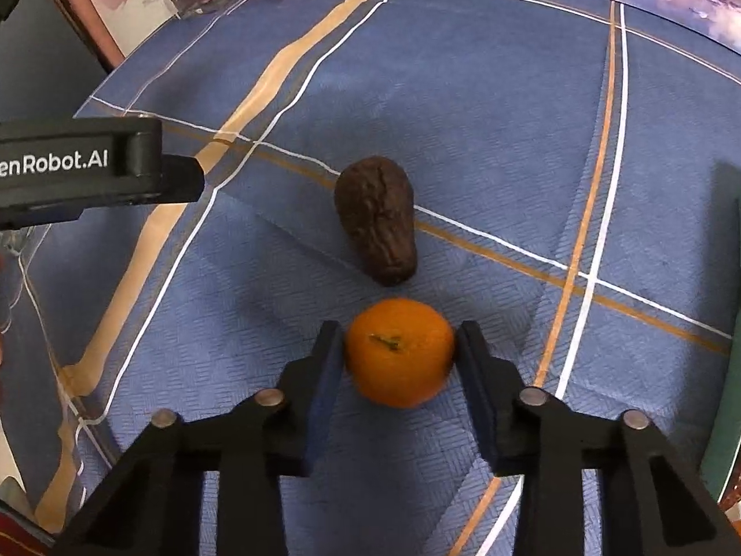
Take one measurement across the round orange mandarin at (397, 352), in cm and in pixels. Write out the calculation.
True size ≈ 3.8 cm
Edges: (389, 406), (407, 298)
Size in pixels = √((407 − 389)² + (406 − 298)²) = 109 px
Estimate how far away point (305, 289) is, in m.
0.156
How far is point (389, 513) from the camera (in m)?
0.106
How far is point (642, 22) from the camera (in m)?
0.214
